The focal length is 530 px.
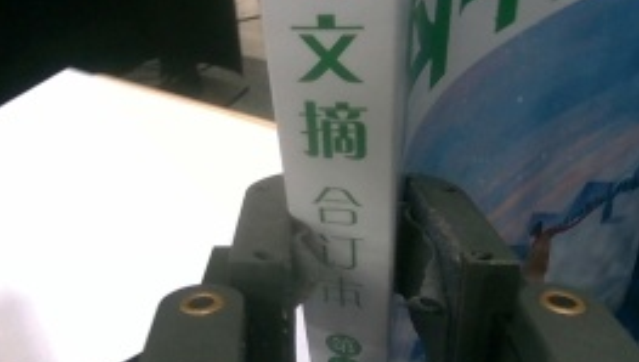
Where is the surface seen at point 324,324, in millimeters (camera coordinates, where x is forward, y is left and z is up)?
(103, -1, -28)

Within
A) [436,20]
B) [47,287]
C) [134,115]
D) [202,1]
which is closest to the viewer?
[436,20]

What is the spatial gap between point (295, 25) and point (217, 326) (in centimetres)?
4.0

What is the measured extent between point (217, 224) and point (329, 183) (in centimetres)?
29.8

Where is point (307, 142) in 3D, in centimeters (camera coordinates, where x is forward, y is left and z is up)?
(7.9, 0.2, 0.6)

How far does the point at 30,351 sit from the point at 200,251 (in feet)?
0.376

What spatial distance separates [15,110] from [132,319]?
31.7 cm

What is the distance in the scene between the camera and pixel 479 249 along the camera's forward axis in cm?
7.6

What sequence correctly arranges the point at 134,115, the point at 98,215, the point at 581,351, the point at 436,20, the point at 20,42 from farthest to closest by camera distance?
the point at 20,42 → the point at 134,115 → the point at 98,215 → the point at 436,20 → the point at 581,351

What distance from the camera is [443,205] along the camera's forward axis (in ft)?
0.288

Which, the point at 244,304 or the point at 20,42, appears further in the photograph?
the point at 20,42

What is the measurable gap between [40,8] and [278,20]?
1.472 m

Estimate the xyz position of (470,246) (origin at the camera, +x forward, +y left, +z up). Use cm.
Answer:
(7.6, -2.1, -0.9)

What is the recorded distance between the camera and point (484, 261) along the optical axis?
73 millimetres

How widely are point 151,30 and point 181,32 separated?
0.093 m

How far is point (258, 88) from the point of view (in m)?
1.775

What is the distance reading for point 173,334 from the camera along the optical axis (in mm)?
63

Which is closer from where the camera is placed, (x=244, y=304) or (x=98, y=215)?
(x=244, y=304)

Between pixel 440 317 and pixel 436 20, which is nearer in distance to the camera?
pixel 440 317

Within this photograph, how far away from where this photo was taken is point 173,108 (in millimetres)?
492

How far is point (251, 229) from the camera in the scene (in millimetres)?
84

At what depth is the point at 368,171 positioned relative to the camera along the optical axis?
7.9 centimetres

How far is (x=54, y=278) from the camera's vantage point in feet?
1.120
